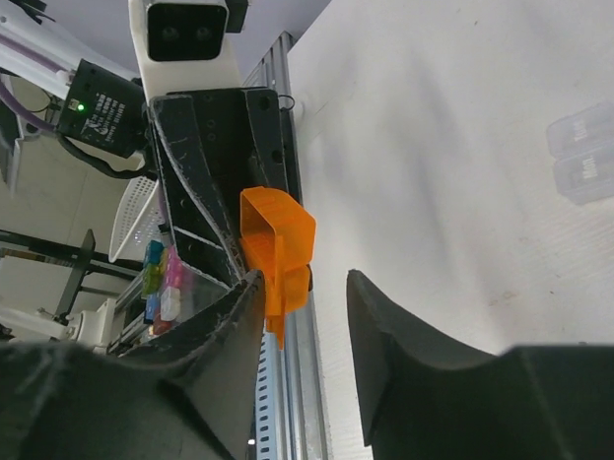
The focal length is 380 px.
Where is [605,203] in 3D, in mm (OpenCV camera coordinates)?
(192, -17, 242)

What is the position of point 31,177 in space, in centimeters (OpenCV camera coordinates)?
(-183.8, -34.8, 254.3)

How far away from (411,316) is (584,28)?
0.32m

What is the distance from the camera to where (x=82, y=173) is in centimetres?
275.1

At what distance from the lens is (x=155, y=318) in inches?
30.57

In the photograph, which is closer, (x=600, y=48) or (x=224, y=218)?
(x=224, y=218)

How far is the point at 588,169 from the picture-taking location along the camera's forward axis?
0.24 meters

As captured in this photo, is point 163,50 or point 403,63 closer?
point 163,50

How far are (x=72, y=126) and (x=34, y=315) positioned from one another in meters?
0.90

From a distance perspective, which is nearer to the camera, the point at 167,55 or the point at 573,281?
the point at 167,55

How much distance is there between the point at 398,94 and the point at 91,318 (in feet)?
3.16

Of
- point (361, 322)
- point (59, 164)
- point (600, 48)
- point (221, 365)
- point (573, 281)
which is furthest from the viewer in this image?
point (59, 164)

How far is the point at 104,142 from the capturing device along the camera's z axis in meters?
0.27

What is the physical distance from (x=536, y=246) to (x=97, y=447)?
29.4cm

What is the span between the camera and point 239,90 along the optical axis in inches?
9.05

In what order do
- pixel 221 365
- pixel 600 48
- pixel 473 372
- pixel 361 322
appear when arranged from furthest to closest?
pixel 600 48 → pixel 361 322 → pixel 221 365 → pixel 473 372

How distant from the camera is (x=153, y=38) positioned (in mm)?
203

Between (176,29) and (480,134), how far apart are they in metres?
0.25

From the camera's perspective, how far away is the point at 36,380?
32mm

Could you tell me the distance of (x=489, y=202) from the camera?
1.000 ft

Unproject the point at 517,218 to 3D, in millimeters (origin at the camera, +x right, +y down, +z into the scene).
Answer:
(157, -9, 283)

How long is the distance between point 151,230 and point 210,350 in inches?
34.28

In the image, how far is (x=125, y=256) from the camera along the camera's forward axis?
0.91m
